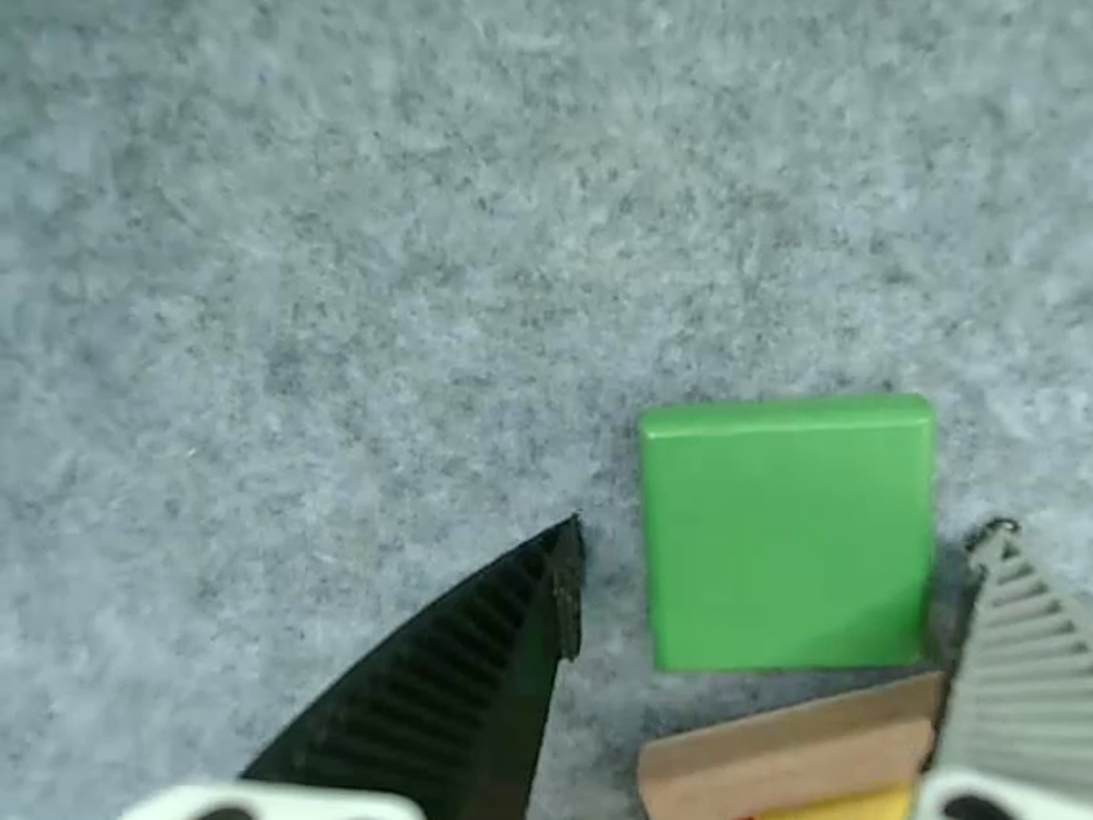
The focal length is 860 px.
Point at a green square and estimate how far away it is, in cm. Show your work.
Pixel: (786, 506)
Endpoints: (646, 540), (932, 528)
Span in pixels = √((932 − 646)² + (540 − 528)²) = 286 px
Real span ≈ 3.5 cm
Distance from the camera = focal length × real span / span in pixels = 860 × 3.5 / 286 = 10.5 cm
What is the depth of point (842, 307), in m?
0.11
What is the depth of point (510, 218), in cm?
10.5
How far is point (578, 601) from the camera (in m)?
0.12
